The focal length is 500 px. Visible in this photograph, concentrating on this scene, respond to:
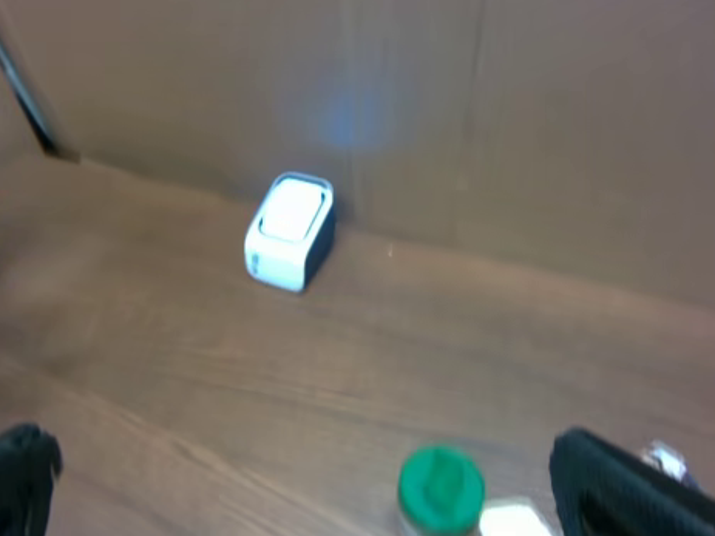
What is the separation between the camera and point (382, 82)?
57.1cm

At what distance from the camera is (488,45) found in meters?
0.500

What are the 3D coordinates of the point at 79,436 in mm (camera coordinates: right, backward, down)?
(-300, -513, 182)

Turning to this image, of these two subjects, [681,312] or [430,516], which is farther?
[681,312]

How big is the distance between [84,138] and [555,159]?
2.714ft

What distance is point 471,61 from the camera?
517 millimetres

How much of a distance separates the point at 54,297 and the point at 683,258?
2.567ft

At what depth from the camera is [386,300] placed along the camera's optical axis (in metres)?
0.630

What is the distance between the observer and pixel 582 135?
52.5 centimetres

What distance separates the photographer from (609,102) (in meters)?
0.495

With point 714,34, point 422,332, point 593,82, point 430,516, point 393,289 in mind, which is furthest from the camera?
point 393,289

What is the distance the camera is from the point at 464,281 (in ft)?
2.127

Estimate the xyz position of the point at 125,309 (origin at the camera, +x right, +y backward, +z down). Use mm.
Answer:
(-308, -639, 55)

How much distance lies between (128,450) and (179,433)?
5.4 cm

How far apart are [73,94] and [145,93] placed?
0.644 ft

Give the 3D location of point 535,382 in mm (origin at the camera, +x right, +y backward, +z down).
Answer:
(184, -541, 120)

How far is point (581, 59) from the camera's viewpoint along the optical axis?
0.478 m

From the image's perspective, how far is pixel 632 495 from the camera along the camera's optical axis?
0.080m

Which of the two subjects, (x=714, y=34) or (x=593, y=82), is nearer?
(x=714, y=34)

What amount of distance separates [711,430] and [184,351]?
55.0 centimetres

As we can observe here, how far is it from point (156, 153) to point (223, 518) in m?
0.623

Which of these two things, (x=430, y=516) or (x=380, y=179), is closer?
(x=430, y=516)

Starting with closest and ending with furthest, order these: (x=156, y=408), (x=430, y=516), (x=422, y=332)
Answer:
(x=430, y=516) < (x=156, y=408) < (x=422, y=332)
